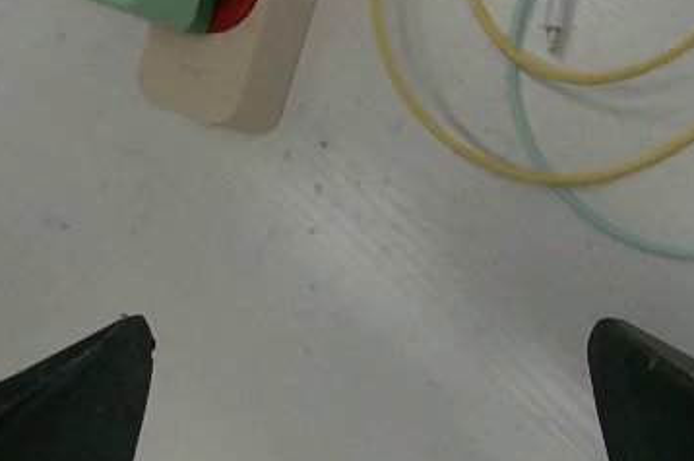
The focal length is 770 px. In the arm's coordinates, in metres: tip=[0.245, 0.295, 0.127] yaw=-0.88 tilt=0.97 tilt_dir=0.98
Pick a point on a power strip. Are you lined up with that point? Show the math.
Power strip: at (229, 78)
Where the gripper would land, going straight down: (507, 309)
Gap right in the picture ≈ -0.088 m
Gap up in the picture ≈ 0.079 m
Picture right, in the arm's axes = (cos(yaw), sin(yaw)) = (cos(-0.88), sin(-0.88)) = (0.637, -0.771)
Picture up, in the arm's axes = (-sin(yaw), cos(yaw)) = (0.771, 0.637)
Move = gap right · picture right + gap up · picture up = -0.088 · (0.637, -0.771) + 0.079 · (0.771, 0.637) = (0.005, 0.118) m
Target = tip + move = (0.245, 0.295) + (0.005, 0.118) = (0.250, 0.413) m
Distance to move = √(0.005² + 0.118²) = 0.118 m
Lined up (within 0.02 m)? 0.118 ≥ 0.02, so no
